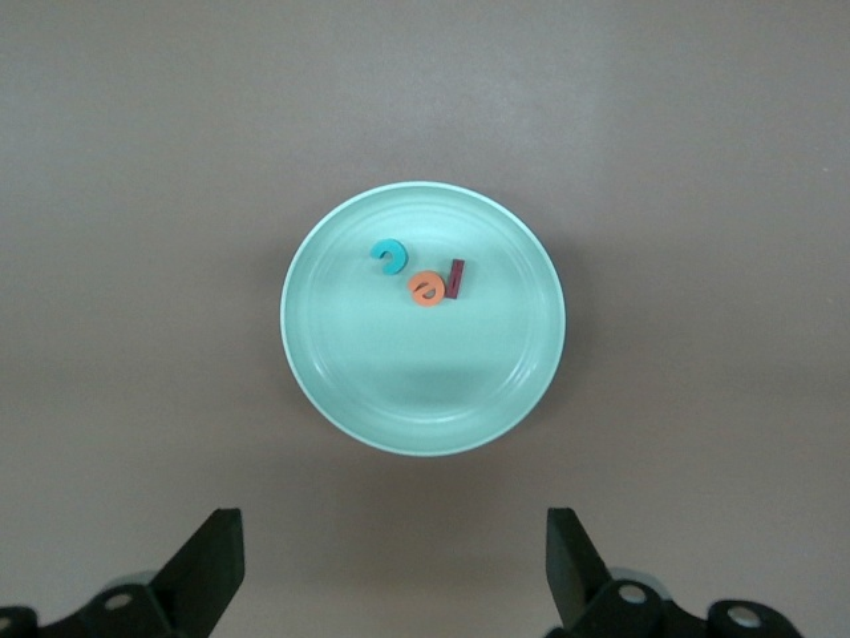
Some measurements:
The distance from the gripper fingertips to the green plate located at (426, 384) is what?
a. 44.6 centimetres b. 22.2 centimetres
b.
